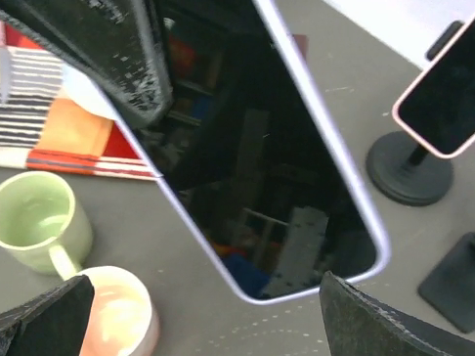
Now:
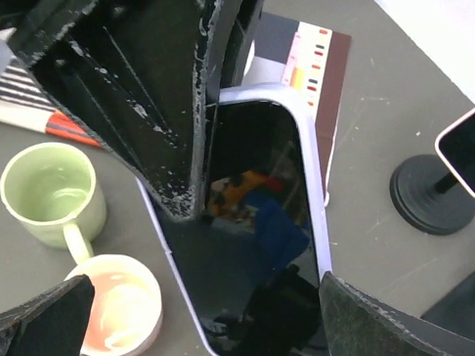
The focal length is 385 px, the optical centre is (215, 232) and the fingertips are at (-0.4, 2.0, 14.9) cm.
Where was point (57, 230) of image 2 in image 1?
[43, 253]
